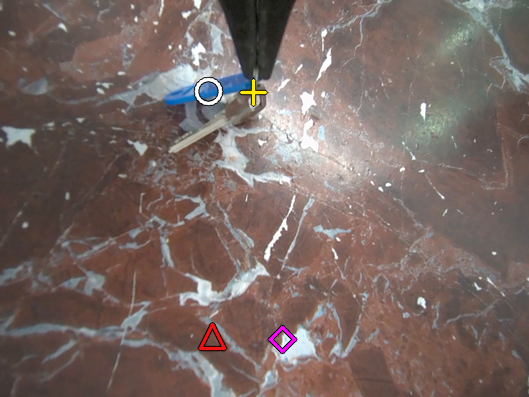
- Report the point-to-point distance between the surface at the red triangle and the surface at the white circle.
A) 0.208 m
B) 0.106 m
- B) 0.106 m
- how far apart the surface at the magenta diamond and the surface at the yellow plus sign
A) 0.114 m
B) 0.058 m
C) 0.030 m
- A) 0.114 m
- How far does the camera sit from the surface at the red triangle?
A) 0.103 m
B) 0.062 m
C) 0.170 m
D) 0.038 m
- A) 0.103 m
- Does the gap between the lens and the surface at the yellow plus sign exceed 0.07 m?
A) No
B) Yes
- B) Yes
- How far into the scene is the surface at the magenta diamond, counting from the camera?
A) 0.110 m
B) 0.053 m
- A) 0.110 m
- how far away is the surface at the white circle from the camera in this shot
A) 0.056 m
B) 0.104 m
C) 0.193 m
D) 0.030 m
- B) 0.104 m
